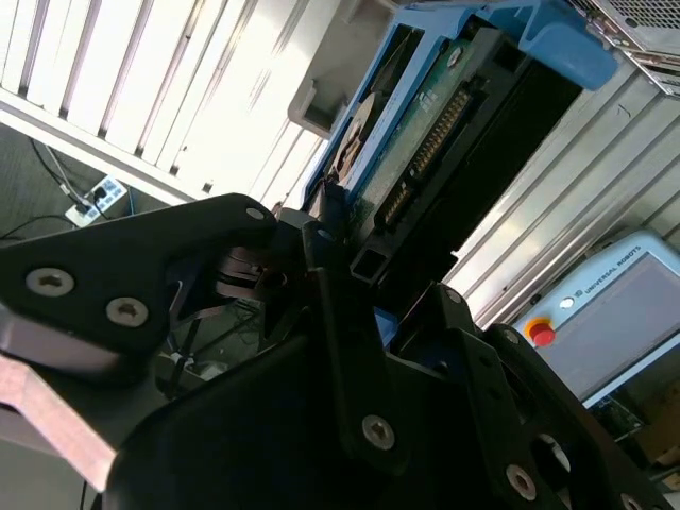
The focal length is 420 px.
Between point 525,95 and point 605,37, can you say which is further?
point 605,37

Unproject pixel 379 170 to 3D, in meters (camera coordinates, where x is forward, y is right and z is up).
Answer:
(0.140, 0.014, 0.027)

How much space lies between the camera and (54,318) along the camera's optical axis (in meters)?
0.061

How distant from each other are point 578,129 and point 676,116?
0.343ft

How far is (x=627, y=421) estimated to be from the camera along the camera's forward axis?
1.882 meters

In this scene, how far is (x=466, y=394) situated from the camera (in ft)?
0.276

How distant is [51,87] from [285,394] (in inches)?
19.13

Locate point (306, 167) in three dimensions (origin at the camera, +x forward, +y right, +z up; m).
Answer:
(0.472, -0.035, 0.096)

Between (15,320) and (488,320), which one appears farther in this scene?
(488,320)

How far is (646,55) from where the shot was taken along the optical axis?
0.376 meters

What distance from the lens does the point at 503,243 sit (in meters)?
0.531

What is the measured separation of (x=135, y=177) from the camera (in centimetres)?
47.1

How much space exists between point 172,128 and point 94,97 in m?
0.080

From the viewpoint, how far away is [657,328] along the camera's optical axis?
0.570 metres

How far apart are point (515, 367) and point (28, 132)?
522 mm

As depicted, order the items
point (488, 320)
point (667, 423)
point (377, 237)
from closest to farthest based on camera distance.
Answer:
1. point (377, 237)
2. point (488, 320)
3. point (667, 423)

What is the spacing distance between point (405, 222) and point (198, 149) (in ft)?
1.307

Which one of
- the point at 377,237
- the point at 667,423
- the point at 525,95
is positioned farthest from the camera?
the point at 667,423

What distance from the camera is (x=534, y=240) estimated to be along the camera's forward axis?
529 millimetres

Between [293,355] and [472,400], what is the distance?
36 mm

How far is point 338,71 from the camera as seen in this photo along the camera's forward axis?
1.352 feet

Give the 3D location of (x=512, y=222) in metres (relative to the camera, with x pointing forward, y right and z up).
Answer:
(0.515, 0.214, 0.037)

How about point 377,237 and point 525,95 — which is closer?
point 525,95
